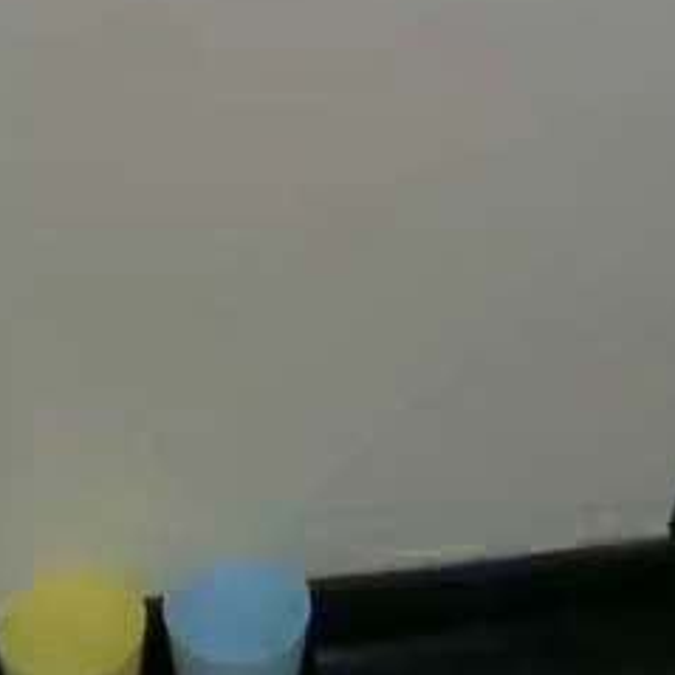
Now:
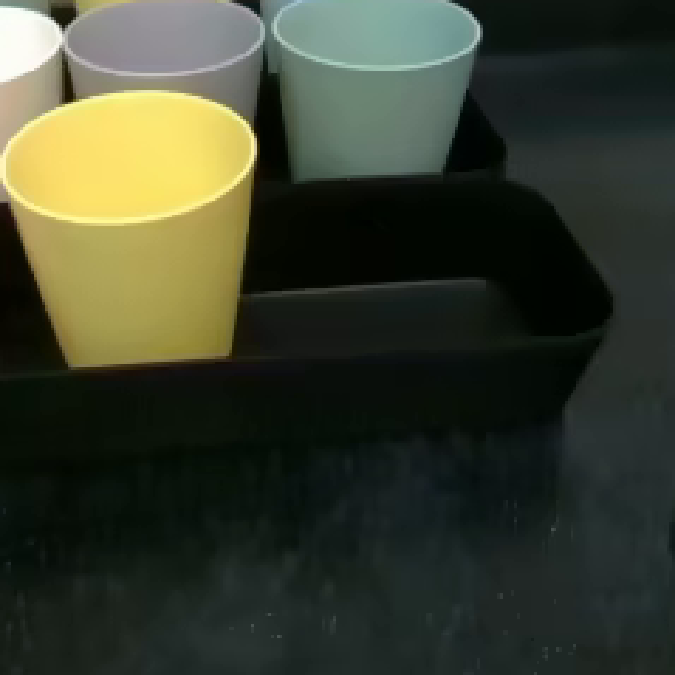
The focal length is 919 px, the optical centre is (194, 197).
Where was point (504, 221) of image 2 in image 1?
out of view
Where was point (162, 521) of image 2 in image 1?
out of view
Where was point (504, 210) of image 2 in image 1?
out of view
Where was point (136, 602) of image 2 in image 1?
out of view
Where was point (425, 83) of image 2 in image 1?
out of view
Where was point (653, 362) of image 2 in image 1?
out of view
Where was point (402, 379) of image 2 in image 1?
out of view
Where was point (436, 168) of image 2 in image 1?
out of view
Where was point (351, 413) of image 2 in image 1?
out of view
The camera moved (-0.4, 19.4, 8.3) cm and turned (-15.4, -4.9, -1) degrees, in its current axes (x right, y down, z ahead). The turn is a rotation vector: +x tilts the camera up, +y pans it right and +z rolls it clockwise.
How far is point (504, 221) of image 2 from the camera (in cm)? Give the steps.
In image 1: out of view, so can't triangulate
Estimated depth ≈ 32.6 cm
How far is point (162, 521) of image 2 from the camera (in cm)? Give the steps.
In image 1: out of view, so can't triangulate
Estimated depth ≈ 26.3 cm
